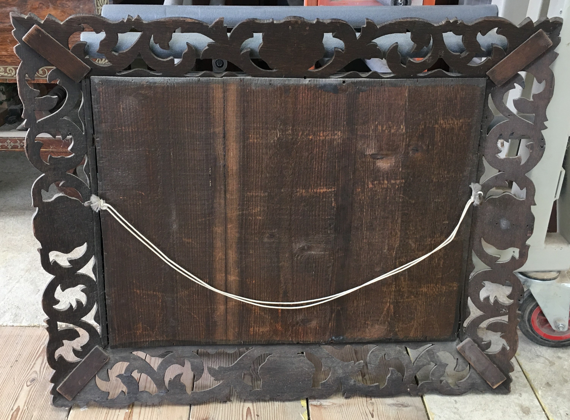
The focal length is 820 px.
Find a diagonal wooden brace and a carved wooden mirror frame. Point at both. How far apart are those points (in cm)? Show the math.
Diagonal wooden brace: at (56, 53), depth ~ 160.2 cm
Carved wooden mirror frame: at (286, 61), depth ~ 163.7 cm
Gap across the image ~ 45.1 cm
Depth gap = 163.7 - 160.2 = 3.5 cm
Total distance = sqrt(gap across the image**2 + depth gap**2) = sqrt(45.1**2 + 3.5**2) = 45.2 cm
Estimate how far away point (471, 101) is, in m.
1.683
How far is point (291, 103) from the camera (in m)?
1.659
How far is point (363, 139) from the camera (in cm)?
169.0
